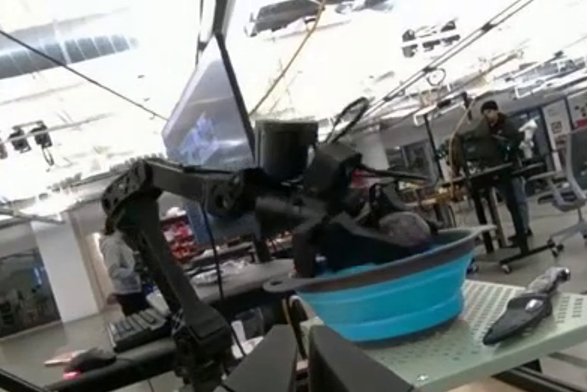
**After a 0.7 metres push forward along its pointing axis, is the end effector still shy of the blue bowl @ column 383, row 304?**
no

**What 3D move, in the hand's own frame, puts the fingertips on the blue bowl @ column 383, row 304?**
Shift 0.100 metres to the right, 0.130 metres down and 0.298 metres forward.

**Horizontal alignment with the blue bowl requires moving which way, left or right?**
From what I can see, right.

